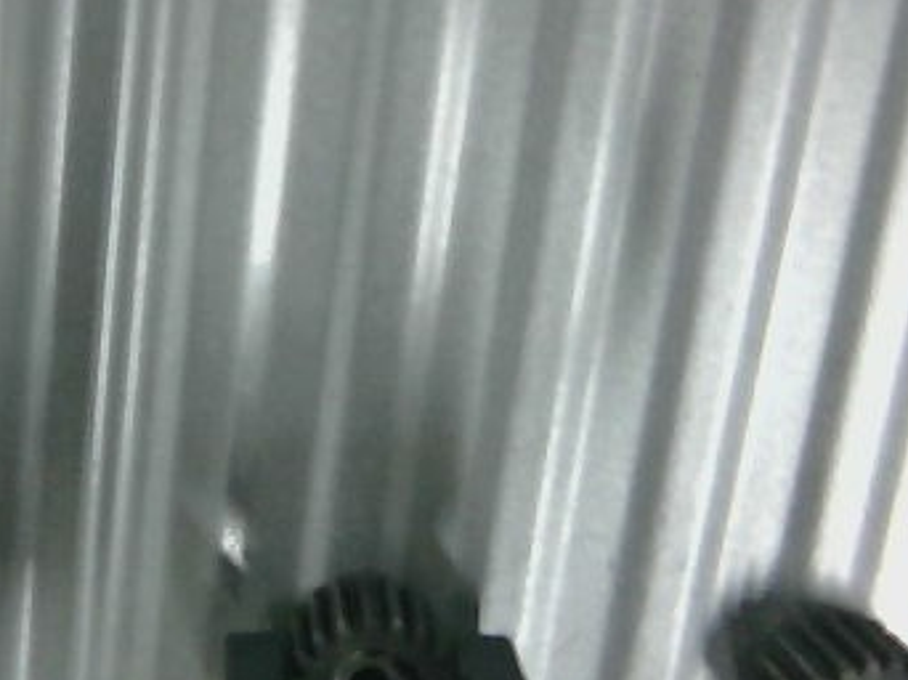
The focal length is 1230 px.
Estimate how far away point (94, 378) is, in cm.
15.0
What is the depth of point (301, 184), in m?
0.14
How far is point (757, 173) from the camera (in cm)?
14.5
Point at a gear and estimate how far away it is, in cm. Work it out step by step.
Position in the image: (367, 660)
Edge pixels: (290, 674), (452, 674)
Size in pixels = 452 - 290 = 162 px
Actual size ≈ 1.9 cm
Depth = focal length × actual size / size in pixels = 1230 × 1.9 / 162 = 14.4 cm
